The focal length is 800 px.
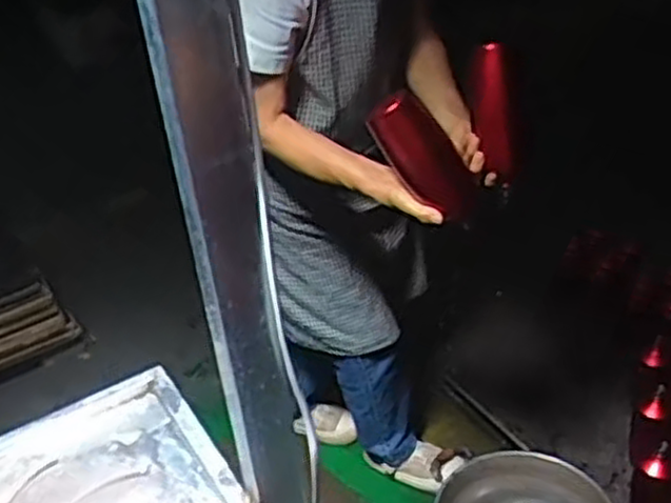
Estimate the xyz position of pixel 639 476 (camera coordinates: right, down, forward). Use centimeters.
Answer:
(56.5, 41.8, 146.9)

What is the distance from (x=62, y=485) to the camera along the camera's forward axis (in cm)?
95.0

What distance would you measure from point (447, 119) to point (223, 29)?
0.693 meters

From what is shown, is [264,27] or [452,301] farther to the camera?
[452,301]

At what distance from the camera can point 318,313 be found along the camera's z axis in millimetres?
1528

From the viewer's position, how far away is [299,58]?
3.842 ft

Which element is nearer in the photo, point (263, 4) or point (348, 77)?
point (263, 4)

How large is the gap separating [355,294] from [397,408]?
31.1cm

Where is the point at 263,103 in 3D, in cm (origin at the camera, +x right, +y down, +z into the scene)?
(-10.4, -21.6, 117.4)

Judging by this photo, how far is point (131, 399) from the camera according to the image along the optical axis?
1.082 meters

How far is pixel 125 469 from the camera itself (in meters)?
0.971

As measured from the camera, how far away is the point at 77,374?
7.415 ft

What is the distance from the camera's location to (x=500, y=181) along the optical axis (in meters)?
1.138

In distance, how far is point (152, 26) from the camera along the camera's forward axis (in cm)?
58.9

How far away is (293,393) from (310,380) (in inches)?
42.69

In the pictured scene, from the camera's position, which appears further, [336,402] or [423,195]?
[336,402]

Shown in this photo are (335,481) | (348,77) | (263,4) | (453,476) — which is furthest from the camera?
(335,481)

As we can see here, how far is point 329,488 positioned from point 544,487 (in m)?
0.454

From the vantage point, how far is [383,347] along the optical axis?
61.94 inches

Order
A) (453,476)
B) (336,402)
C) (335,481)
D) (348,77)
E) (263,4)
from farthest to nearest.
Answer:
(336,402) > (335,481) > (453,476) > (348,77) > (263,4)

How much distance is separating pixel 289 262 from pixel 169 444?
0.504 m

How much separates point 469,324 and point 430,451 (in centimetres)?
35.2

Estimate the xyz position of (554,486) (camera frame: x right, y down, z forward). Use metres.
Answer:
(0.428, 0.460, 1.551)
